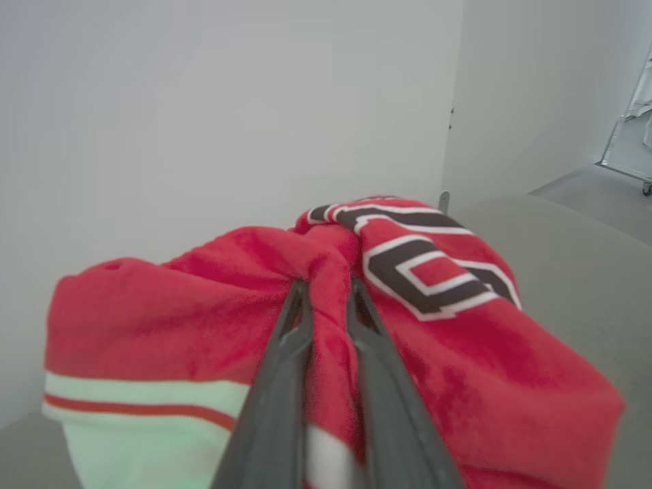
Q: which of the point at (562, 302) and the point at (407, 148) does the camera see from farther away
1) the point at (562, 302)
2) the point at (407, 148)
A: 2)
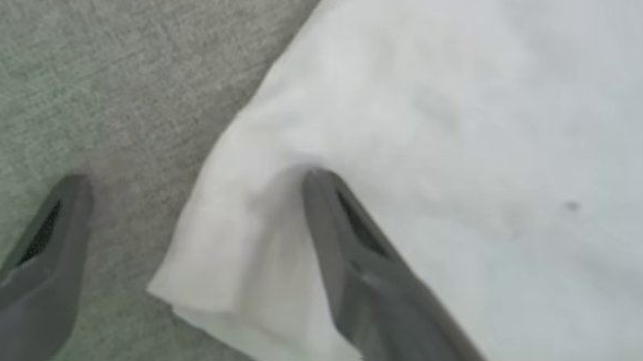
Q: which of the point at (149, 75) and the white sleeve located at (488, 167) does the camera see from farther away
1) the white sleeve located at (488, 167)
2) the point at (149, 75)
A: 1)
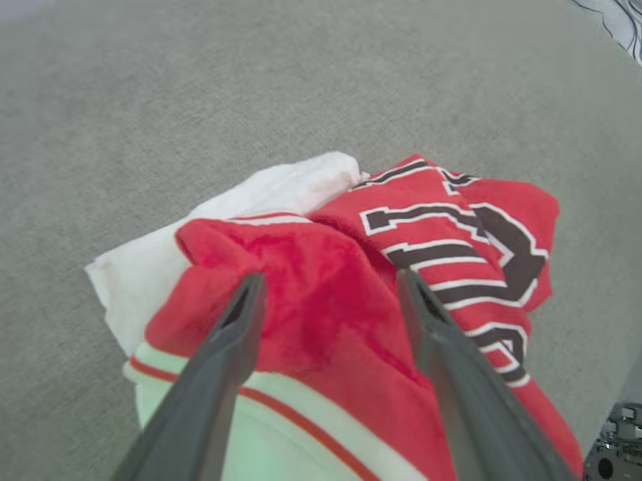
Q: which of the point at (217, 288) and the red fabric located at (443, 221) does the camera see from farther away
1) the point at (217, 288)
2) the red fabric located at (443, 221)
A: 2)
